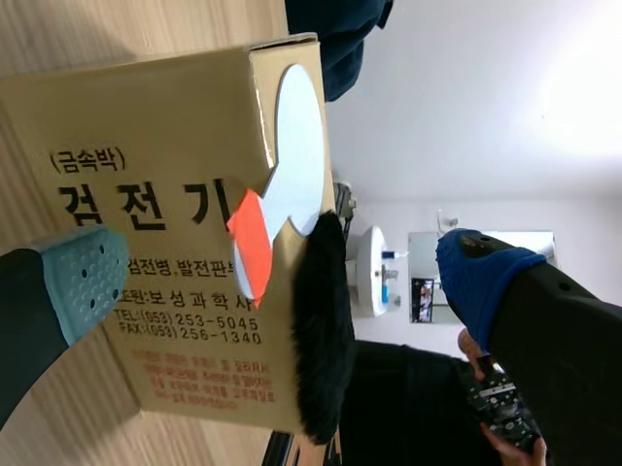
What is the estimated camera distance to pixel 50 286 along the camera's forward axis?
0.079 m

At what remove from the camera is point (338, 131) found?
1788mm

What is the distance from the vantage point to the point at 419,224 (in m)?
2.456

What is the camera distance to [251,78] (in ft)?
0.382

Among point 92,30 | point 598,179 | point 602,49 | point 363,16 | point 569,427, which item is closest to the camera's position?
point 569,427

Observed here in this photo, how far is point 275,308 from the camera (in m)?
0.155

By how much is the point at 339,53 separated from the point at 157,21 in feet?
1.367

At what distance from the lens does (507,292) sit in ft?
0.289

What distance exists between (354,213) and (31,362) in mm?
2540

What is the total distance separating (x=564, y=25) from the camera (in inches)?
43.39

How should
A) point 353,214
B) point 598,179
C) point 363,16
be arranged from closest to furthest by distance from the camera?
point 363,16
point 598,179
point 353,214

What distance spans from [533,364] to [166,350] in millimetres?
163

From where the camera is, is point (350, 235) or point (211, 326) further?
point (350, 235)

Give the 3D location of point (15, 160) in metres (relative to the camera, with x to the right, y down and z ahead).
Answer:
(-0.119, -0.028, 0.148)

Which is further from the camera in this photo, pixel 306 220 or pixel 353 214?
pixel 353 214

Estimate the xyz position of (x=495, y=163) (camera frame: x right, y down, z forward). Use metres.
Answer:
(0.895, -0.340, 1.901)

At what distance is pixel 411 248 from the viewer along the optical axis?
2484mm

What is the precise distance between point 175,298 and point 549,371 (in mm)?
142

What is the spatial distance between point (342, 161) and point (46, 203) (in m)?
1.951

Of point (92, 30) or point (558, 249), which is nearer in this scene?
point (92, 30)

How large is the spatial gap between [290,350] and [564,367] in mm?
111

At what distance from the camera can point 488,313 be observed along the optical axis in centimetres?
9.3

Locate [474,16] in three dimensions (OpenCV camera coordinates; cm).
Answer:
(46.4, -63.2, 110.7)
